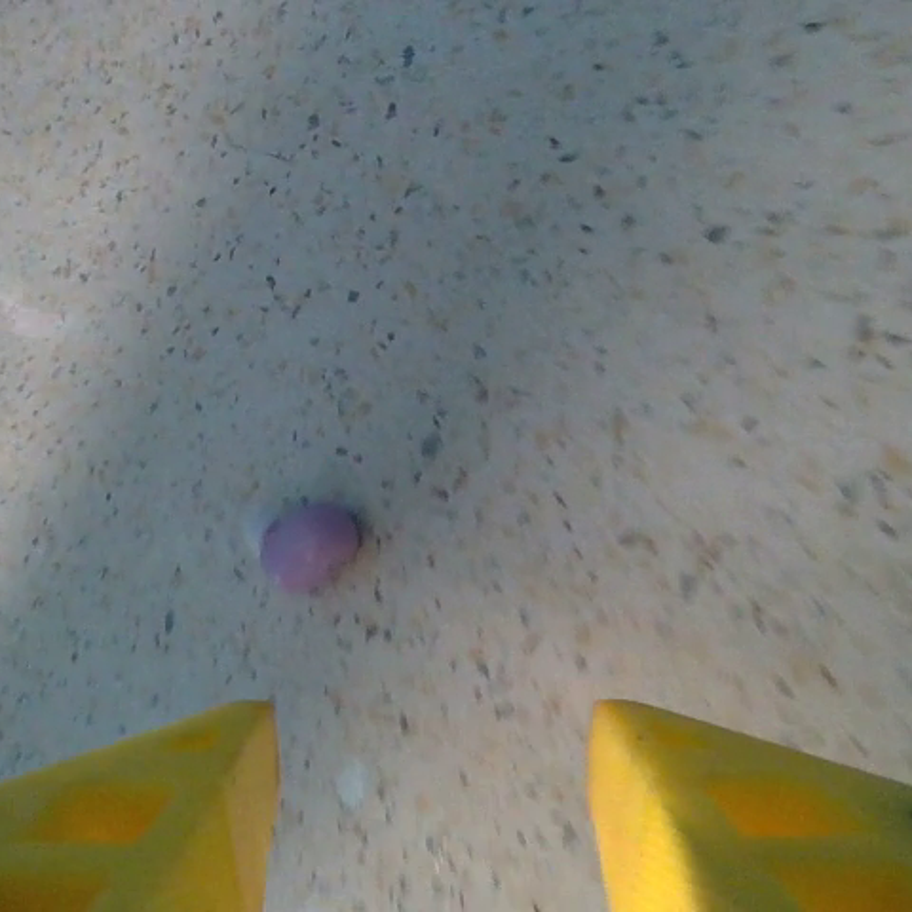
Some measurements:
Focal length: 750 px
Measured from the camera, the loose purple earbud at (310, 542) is 15 cm away.
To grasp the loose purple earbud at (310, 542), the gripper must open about 2 cm.
